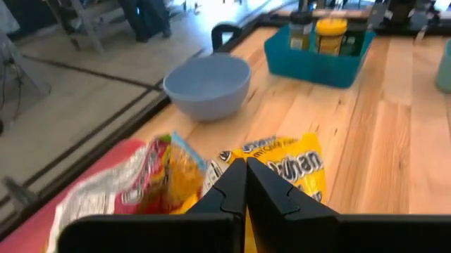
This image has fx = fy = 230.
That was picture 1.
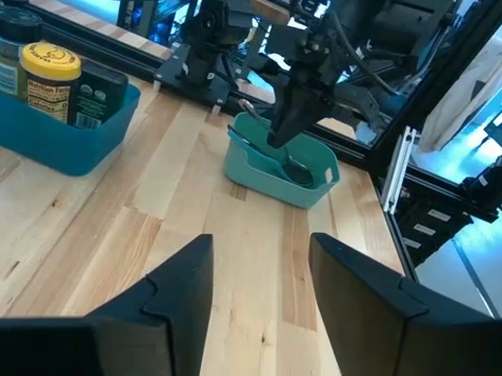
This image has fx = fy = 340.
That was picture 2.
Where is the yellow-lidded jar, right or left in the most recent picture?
Left.

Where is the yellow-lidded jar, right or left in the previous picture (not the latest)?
Right.

